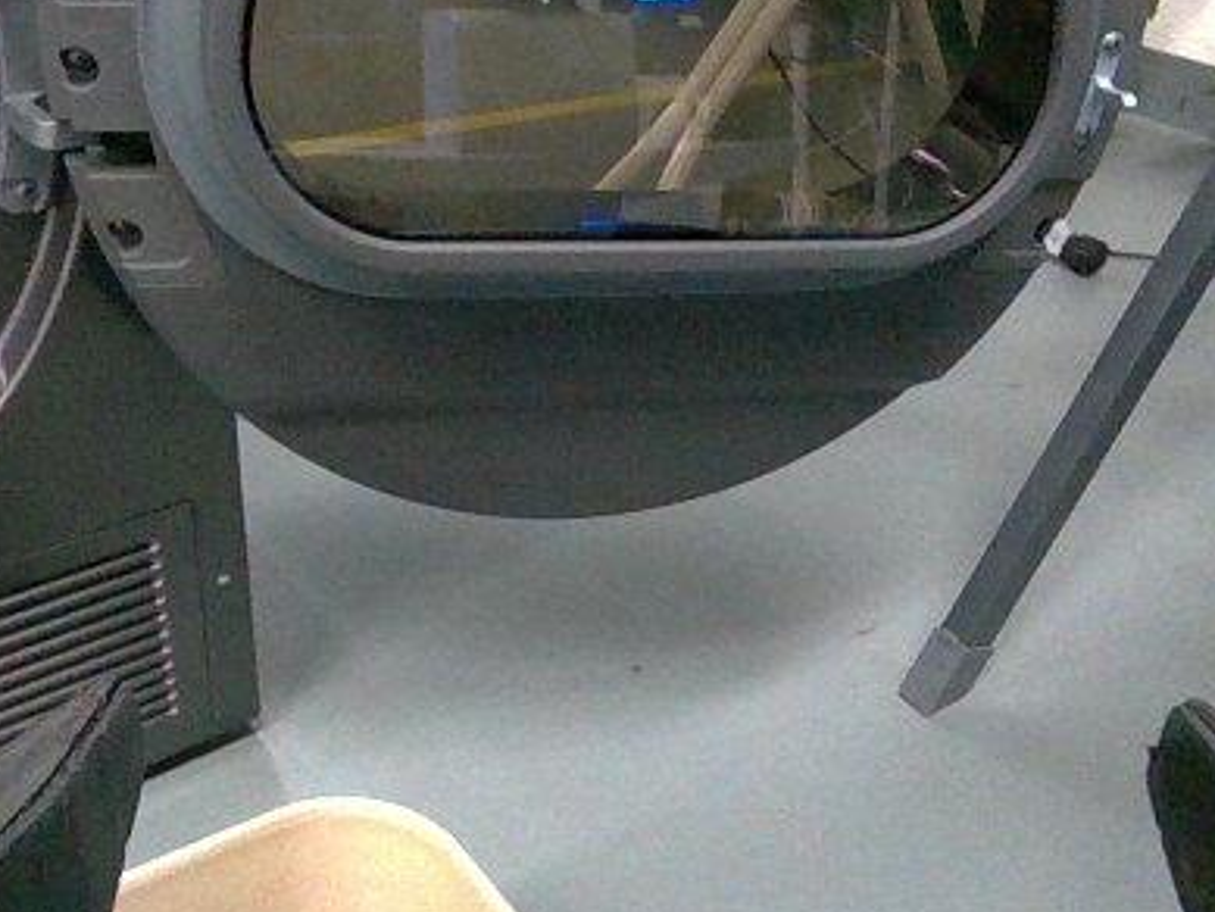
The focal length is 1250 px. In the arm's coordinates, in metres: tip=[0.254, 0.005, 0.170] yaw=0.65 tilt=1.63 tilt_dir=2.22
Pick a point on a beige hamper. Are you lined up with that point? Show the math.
Beige hamper: pixel (348, 888)
Going straight down, the gripper lands: below the picture
Offset right in the picture ~ -0.066 m
Offset up in the picture ~ 0.269 m
Picture right, in the arm's axes = (cos(yaw), sin(yaw)) = (cos(0.65), sin(0.65)) = (0.796, 0.605)
Picture up, in the arm's axes = (-sin(yaw), cos(yaw)) = (-0.605, 0.796)
Move = offset right * picture right + offset up * picture up = -0.066 * (0.796, 0.605) + 0.269 * (-0.605, 0.796) = (-0.215, 0.174) m
New position = tip + move = (0.254, 0.005) + (-0.215, 0.174) = (0.039, 0.179) m
Length of the move = sqrt((-0.215)**2 + 0.174**2) = 0.277 m
Lined up (within 0.02 m)? 0.277 >= 0.02, so no
